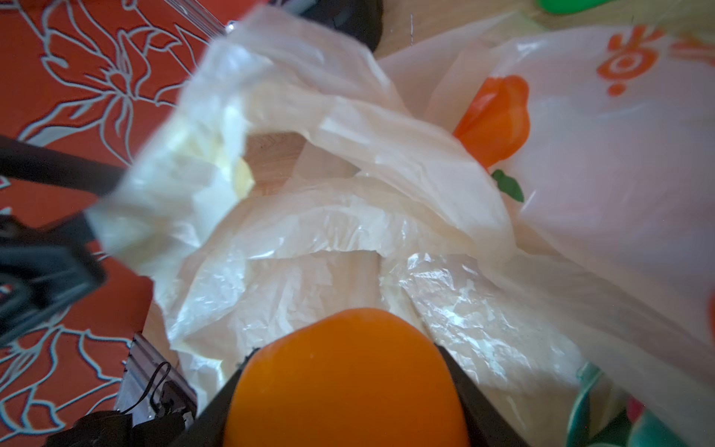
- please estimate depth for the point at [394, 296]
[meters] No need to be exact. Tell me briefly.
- 0.24 m or so.
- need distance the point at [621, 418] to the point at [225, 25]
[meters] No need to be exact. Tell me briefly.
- ~0.92 m
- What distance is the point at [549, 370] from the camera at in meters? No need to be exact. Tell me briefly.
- 0.17 m, roughly.
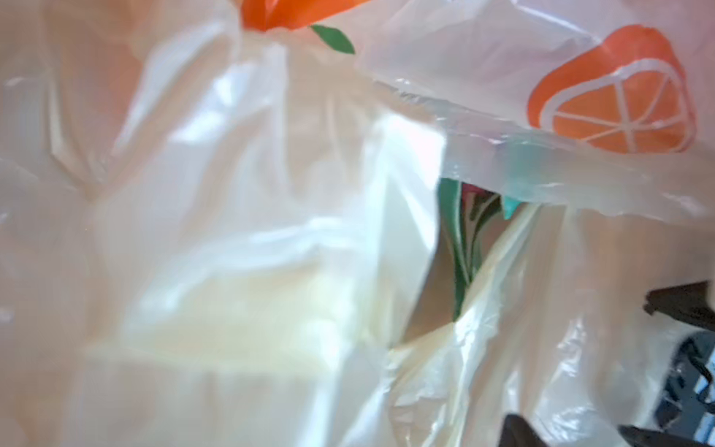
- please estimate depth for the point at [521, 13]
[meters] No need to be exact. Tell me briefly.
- 0.13 m or so.
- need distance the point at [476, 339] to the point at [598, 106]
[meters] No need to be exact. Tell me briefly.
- ~0.13 m
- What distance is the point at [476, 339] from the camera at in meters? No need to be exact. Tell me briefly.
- 0.24 m, roughly.
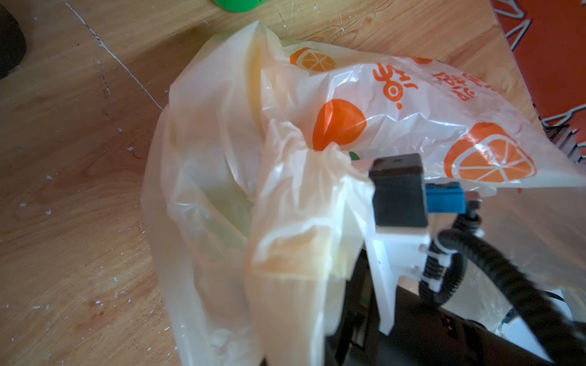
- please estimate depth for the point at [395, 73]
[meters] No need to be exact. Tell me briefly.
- 0.14 m or so.
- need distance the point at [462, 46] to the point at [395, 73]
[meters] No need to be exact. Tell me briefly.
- ~0.32 m
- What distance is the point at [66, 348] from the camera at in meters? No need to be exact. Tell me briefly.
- 0.18 m, roughly.
